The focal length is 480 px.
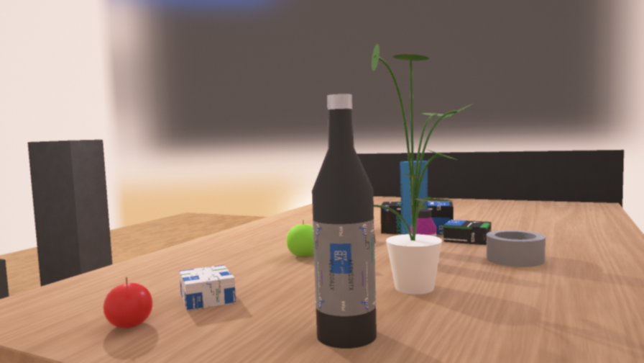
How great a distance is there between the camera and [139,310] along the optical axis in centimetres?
64.1

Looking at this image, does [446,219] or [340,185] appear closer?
[340,185]

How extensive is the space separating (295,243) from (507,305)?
43.6 centimetres

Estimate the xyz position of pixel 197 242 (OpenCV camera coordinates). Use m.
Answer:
(-0.310, 0.151, 1.190)

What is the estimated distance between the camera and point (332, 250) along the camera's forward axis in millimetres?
562

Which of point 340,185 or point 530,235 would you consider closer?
point 340,185

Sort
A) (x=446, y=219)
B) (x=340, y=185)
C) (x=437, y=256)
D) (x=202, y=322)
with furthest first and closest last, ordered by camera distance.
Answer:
(x=446, y=219) > (x=437, y=256) > (x=202, y=322) > (x=340, y=185)

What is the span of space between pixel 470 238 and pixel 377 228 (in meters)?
0.28

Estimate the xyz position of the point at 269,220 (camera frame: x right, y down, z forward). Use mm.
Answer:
(-163, 119, 1477)

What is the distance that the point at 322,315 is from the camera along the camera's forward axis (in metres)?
0.58

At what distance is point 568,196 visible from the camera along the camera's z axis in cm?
163.6

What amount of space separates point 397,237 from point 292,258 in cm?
28.3

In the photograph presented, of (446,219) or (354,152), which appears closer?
(354,152)

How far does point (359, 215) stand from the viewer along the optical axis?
56.0cm

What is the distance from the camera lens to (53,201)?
258.8 centimetres

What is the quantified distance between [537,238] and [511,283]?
151mm

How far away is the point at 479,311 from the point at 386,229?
546mm

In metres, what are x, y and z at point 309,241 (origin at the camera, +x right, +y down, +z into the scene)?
(-0.026, 0.123, 0.979)

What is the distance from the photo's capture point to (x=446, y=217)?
1176mm

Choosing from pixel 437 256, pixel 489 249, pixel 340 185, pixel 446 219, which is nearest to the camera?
pixel 340 185

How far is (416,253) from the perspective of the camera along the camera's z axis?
2.416 feet

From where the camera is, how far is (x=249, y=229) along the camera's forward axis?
1.34 meters

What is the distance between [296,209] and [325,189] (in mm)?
1107
